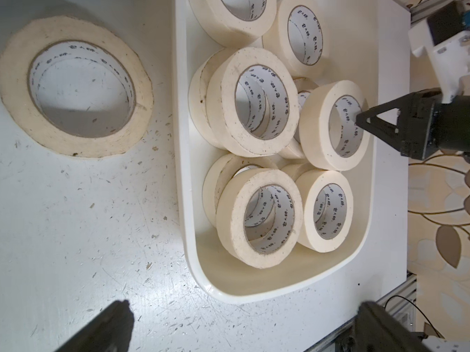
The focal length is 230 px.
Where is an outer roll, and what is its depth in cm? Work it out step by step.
Location: (323, 186)
Edges: (323, 170), (326, 252)
Size in pixels = sqrt((326 - 323)**2 + (252 - 170)**2) = 82 px
Real size ~ 11.4 cm
Distance from the camera = focal length * real size / size in pixels = 230 * 11.4 / 82 = 32.0 cm
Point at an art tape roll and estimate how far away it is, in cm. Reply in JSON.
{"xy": [263, 252], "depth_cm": 28.2}
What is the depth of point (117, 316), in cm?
8.6
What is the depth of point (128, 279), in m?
0.268
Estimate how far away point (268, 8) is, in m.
0.313
